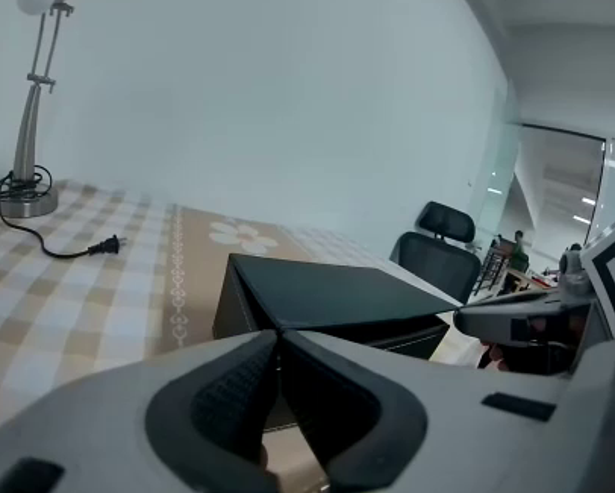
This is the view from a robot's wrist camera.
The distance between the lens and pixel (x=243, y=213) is 0.689m.
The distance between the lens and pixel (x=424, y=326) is 0.203m.
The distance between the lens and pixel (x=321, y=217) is 0.865m.
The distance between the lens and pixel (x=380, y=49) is 0.694m.
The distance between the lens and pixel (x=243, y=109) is 0.556m.
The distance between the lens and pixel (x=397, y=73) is 0.780m.
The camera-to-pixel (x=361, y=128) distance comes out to 0.792m.
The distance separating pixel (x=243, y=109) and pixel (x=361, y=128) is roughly 0.458m.
